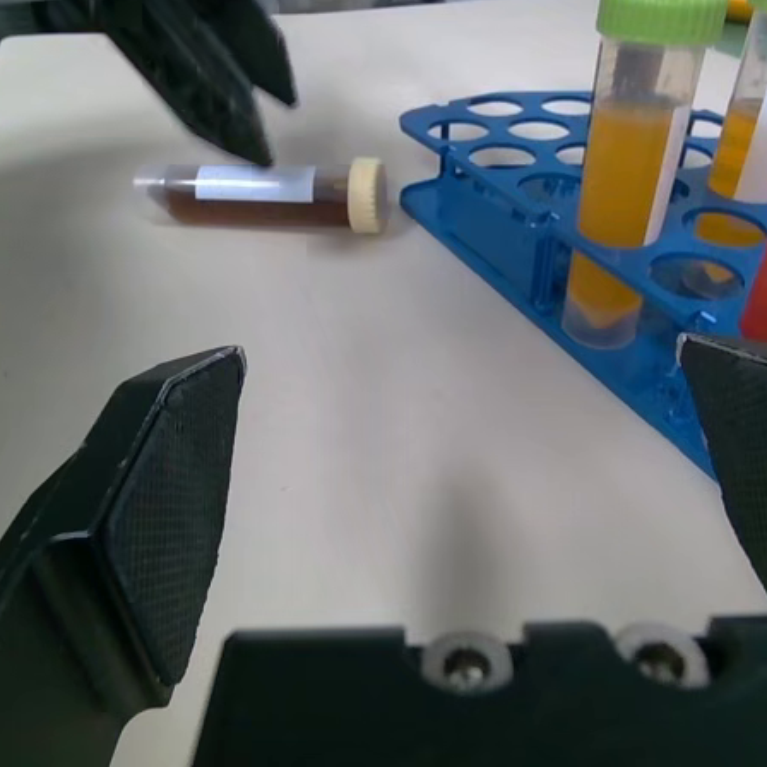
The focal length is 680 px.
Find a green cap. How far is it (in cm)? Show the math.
Position in the image: (642, 9)
Edges: (600, 10), (725, 10)
Apparent span = 725 - 600 = 125 px
Actual span ~ 3.2 cm
Distance from the camera = focal length * actual span / apparent span = 680 * 3.2 / 125 = 17.4 cm
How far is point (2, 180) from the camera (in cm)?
36.7
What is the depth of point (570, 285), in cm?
23.5
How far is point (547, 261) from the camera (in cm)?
24.1
